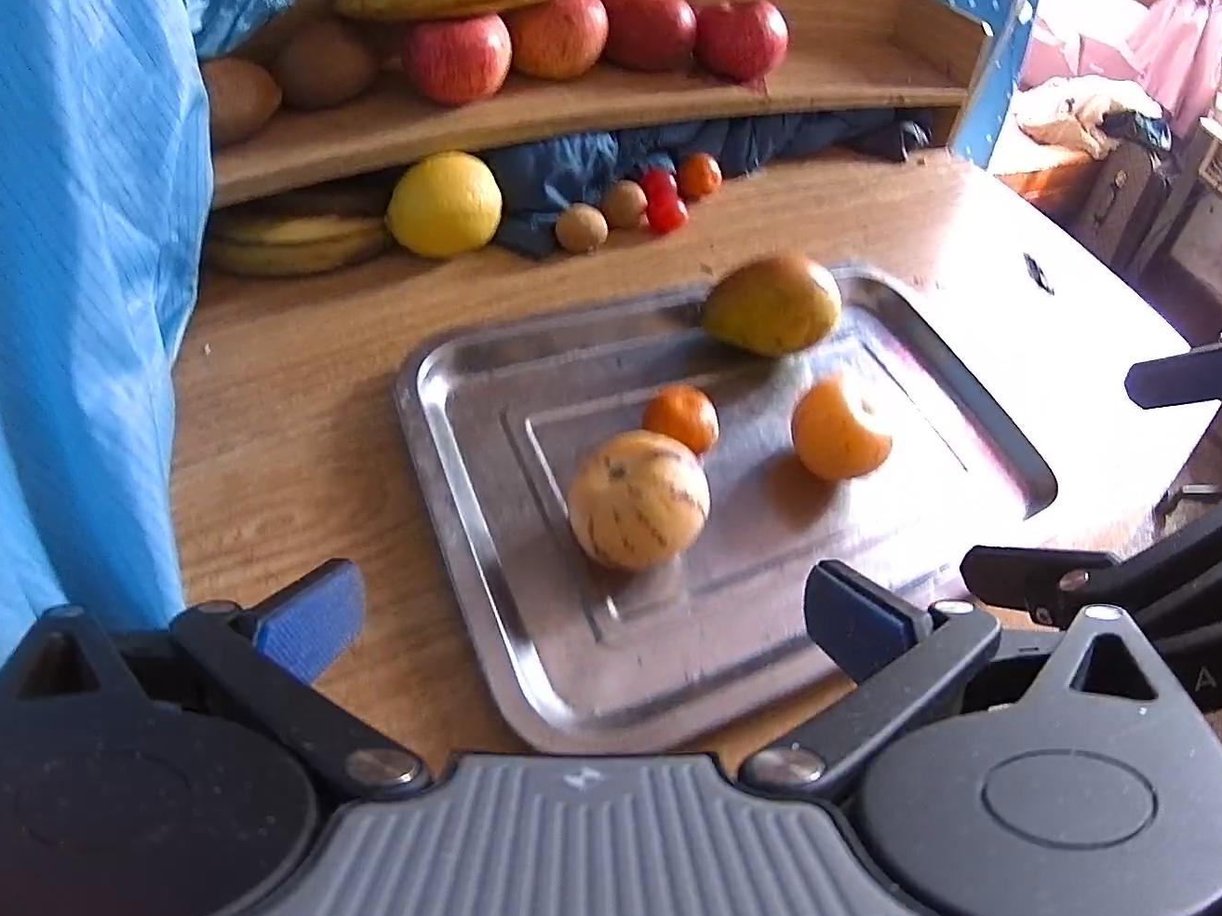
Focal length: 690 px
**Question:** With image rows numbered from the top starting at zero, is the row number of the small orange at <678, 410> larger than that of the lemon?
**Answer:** yes

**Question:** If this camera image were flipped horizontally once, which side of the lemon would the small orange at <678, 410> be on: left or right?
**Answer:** left

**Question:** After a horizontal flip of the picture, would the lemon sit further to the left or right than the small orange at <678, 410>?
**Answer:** right

